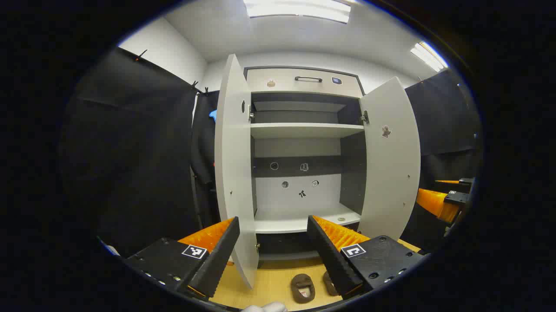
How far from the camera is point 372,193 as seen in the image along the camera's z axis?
1.473ft

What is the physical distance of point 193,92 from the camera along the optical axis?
92.2 cm

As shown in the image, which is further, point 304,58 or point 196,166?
point 304,58

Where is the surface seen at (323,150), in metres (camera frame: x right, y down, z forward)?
(0.267, -0.054, 0.774)

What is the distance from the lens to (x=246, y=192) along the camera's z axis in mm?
404

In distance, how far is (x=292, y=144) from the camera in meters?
0.769

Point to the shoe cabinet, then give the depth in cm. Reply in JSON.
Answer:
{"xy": [299, 130], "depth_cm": 57.8}

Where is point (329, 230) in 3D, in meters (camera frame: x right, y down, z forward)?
(0.051, 0.079, 0.111)

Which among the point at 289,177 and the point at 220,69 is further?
the point at 220,69

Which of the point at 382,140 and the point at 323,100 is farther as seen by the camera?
the point at 323,100

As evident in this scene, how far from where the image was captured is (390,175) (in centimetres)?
36.0

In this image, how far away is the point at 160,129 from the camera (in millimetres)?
647

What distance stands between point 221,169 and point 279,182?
0.565m

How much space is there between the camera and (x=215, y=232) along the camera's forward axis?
108 millimetres

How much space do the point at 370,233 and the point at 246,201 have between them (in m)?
0.506

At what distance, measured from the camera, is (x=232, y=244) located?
0.360 ft

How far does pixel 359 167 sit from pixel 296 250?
53.8 centimetres

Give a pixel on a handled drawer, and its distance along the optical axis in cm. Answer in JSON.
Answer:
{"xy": [307, 79], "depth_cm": 51.3}

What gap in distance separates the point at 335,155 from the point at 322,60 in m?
1.721
